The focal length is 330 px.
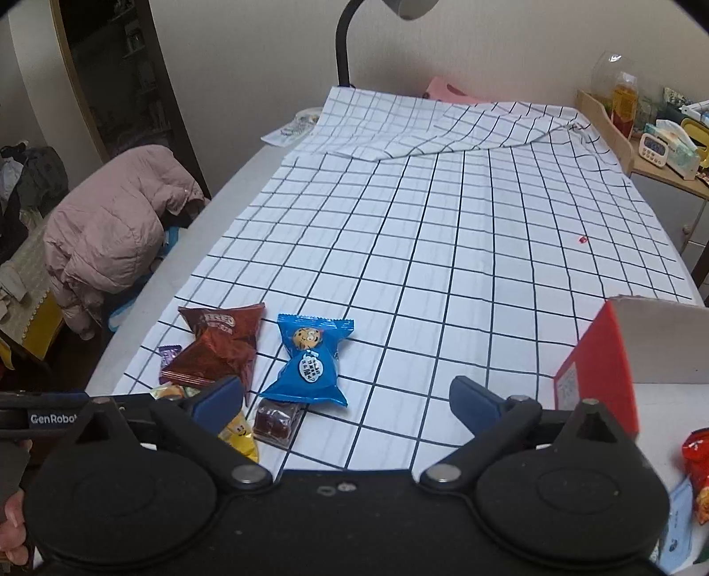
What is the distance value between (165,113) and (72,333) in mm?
2084

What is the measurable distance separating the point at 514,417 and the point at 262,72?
1.060 metres

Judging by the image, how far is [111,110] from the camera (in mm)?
2127

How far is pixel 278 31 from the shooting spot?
2.245ft

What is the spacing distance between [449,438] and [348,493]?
8.39 inches

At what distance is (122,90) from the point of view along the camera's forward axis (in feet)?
6.904

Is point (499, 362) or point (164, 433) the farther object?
point (499, 362)

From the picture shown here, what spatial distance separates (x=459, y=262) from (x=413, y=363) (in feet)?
0.460

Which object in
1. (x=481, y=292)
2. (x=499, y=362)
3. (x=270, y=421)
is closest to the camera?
(x=270, y=421)

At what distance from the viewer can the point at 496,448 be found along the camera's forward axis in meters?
0.065

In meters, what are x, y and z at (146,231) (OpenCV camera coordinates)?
(-0.530, -0.184, 0.735)

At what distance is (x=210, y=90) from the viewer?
855 millimetres

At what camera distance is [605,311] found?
17.1 cm

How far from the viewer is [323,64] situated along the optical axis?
2.469 feet

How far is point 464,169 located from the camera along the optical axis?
1.630 ft

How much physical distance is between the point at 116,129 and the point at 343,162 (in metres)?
3.199

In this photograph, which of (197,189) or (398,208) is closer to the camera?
(398,208)

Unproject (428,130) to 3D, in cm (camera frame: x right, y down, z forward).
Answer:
(16.7, -35.8, 60.8)

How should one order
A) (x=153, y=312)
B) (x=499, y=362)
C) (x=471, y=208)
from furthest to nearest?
(x=471, y=208) > (x=153, y=312) > (x=499, y=362)

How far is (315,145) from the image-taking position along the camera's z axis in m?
0.609

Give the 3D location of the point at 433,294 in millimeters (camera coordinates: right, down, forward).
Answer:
(88, -8, 333)

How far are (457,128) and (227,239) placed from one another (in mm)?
514

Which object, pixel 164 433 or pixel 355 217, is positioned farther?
pixel 355 217
